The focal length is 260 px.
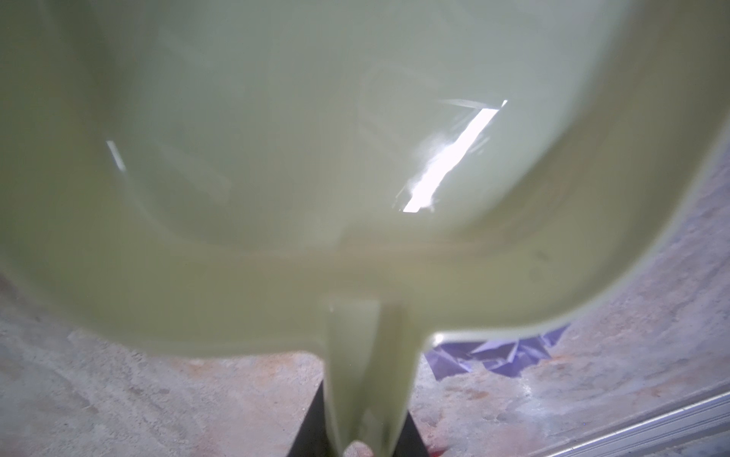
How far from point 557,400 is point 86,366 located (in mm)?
261

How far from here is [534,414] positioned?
0.18 meters

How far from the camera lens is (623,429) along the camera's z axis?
0.20m

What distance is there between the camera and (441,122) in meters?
0.06

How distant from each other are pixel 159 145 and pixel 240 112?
24mm

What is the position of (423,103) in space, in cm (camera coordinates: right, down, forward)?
(1.7, -3.1, 6.1)

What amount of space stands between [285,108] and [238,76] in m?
0.01

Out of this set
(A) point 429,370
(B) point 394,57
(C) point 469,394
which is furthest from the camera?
(C) point 469,394

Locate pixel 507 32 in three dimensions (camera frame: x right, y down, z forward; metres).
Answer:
(0.033, -0.042, 0.054)

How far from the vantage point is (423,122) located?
0.208ft

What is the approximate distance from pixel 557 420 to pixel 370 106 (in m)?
0.25

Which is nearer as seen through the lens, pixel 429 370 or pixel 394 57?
pixel 394 57

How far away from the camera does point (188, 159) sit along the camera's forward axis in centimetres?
7.0

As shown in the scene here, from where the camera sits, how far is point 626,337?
129mm

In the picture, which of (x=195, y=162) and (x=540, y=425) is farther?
(x=540, y=425)

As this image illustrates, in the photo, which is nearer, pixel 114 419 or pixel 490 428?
pixel 114 419

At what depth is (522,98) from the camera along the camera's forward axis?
0.06 meters

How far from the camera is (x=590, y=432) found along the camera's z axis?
206mm

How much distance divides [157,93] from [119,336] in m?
0.08

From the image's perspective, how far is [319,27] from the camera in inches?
2.18

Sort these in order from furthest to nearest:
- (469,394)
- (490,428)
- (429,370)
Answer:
(490,428) → (469,394) → (429,370)

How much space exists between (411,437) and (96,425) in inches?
7.10

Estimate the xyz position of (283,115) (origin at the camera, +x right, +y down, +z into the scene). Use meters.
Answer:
(-0.018, -0.030, 0.065)
